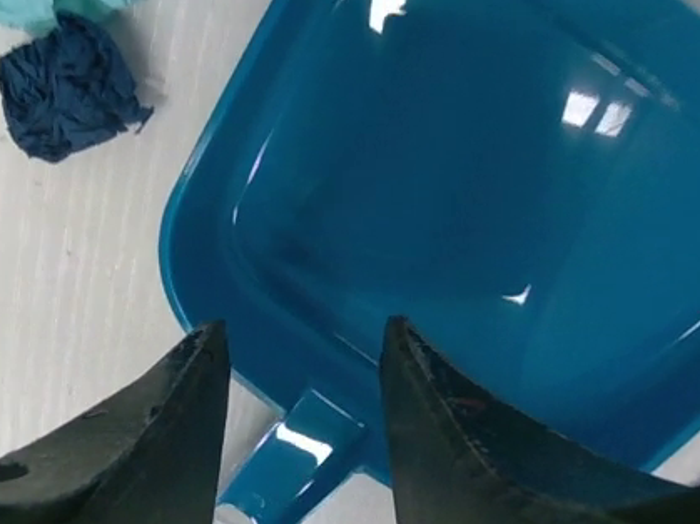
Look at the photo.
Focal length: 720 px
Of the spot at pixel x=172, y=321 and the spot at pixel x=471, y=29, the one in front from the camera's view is the spot at pixel x=471, y=29.
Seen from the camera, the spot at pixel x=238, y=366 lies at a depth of 16.3 centimetres.
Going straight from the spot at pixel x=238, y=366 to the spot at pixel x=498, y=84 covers 8.4 centimetres.
